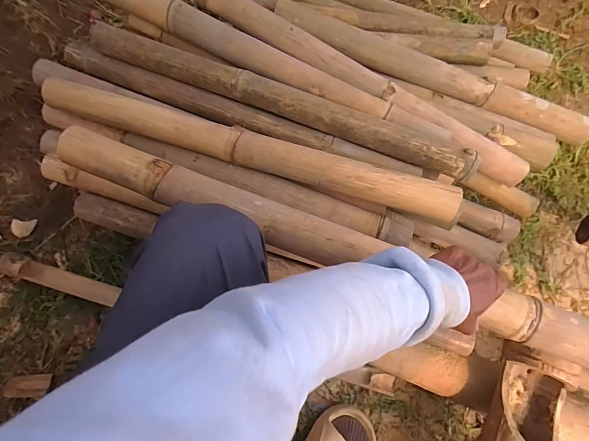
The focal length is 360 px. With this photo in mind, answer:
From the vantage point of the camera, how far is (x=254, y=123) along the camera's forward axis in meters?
0.613

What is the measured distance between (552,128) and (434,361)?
0.530 meters

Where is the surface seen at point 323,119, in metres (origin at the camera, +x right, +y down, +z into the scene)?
(0.048, -0.164, 0.582)

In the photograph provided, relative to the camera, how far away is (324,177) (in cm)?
55.1

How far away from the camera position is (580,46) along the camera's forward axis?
890 mm

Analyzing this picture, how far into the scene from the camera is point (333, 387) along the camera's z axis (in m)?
0.648

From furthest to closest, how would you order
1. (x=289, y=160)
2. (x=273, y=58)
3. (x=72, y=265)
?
(x=72, y=265) > (x=273, y=58) > (x=289, y=160)

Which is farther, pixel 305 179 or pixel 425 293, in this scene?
pixel 305 179

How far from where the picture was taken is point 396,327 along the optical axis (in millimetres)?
310

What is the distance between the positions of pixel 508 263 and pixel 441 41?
0.475 m

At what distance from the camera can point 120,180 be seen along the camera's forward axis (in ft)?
1.585

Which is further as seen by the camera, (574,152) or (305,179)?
(574,152)

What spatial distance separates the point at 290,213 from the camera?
464mm

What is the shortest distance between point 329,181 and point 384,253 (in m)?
0.199

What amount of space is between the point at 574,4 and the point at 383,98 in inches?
27.61

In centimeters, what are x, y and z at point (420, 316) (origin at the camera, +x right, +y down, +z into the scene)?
(11.9, 9.1, 33.7)

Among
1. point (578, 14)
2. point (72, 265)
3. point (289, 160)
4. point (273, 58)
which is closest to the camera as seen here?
point (289, 160)

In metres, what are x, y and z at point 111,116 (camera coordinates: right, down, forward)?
(-0.297, -0.169, 0.579)

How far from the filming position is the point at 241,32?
2.049 ft

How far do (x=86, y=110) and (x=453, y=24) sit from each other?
2.515 feet

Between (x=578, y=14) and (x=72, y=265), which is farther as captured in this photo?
(x=578, y=14)

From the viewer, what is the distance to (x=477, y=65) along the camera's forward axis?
2.442ft

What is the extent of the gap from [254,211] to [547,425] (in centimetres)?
53.0
